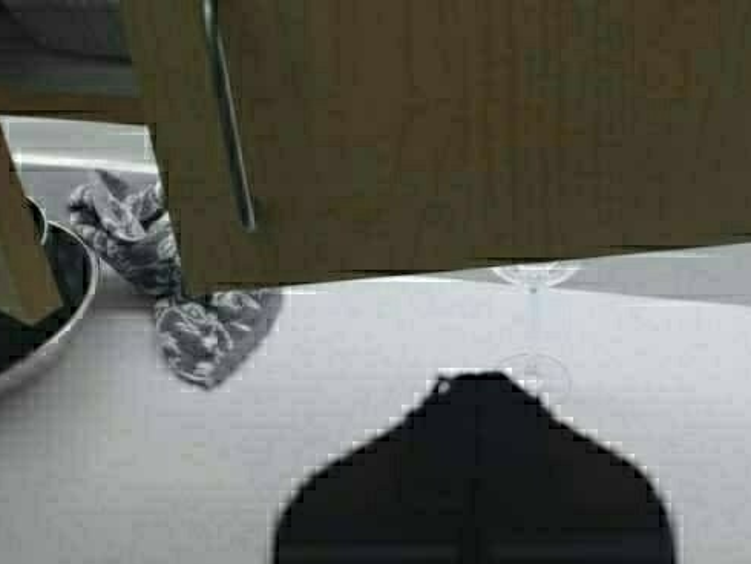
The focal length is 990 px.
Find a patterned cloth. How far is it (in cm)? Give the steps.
Pixel: (207, 333)
Endpoints: (74, 190), (249, 353)
Size in the image = sqrt((249 - 74)^2 + (353 - 190)^2) = 239 px
True size: about 20.9 cm
Distance from the camera = focal length * true size / size in the image = 990 * 20.9 / 239 = 86.6 cm
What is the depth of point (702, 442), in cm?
80.2
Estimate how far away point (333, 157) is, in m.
0.415
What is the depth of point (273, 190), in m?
0.418
